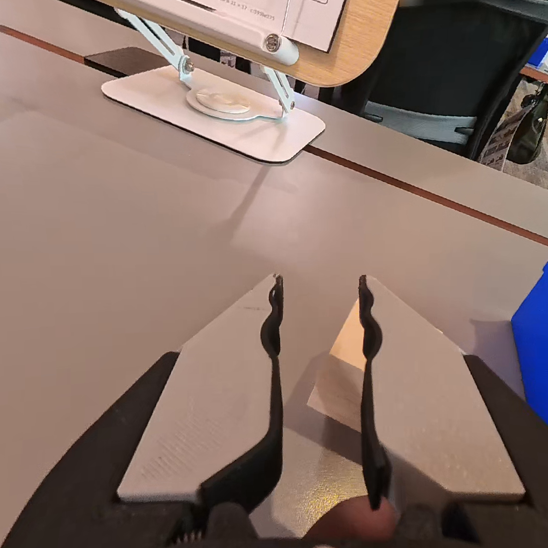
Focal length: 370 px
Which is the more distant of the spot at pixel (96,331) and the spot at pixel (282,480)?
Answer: spot at pixel (96,331)
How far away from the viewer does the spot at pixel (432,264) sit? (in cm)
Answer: 32.5
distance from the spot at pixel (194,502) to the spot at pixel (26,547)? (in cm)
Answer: 2.4
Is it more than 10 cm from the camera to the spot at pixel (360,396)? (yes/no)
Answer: Yes.
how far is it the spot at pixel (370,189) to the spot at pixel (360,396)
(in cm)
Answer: 28.6
